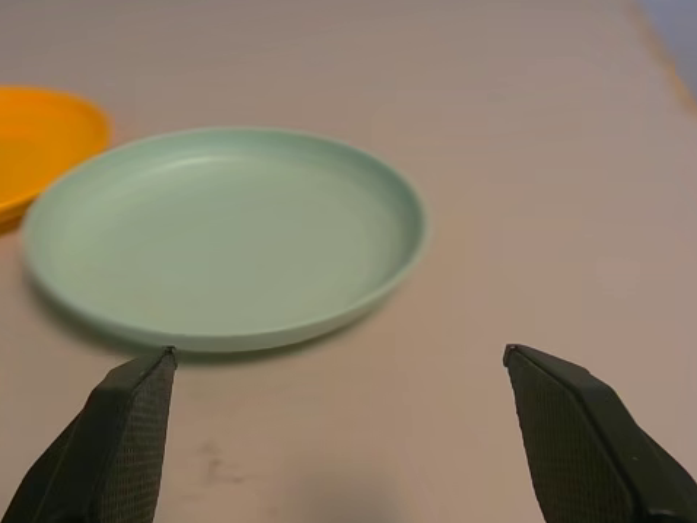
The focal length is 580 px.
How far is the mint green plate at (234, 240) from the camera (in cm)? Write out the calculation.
Actual size ≈ 18.1 cm
Edge pixels: (24, 240), (425, 240)
Size in pixels = 425 − 24 = 401 px
Distance from the camera = focal length × actual size / size in pixels = 580 × 18.1 / 401 = 26.2 cm
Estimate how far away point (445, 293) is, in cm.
26.6
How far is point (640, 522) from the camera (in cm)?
7.5
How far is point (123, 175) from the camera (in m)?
0.315
